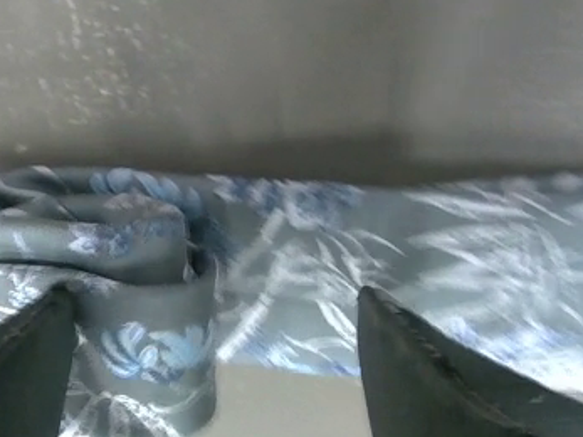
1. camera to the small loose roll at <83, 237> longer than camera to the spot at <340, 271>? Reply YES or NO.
NO
